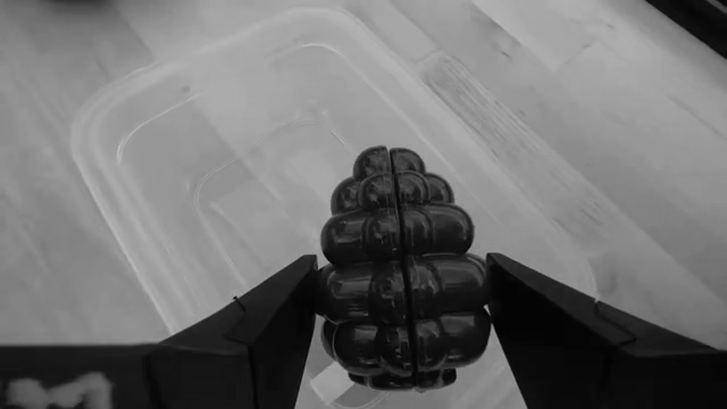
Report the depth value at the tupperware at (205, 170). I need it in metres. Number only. 0.183
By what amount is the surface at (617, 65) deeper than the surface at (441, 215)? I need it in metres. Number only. 0.150
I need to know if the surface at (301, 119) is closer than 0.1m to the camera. No
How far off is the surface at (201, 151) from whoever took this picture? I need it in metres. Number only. 0.187
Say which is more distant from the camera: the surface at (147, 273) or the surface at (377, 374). surface at (147, 273)
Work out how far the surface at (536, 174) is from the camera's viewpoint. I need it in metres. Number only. 0.204
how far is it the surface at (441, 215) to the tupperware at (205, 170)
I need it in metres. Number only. 0.136
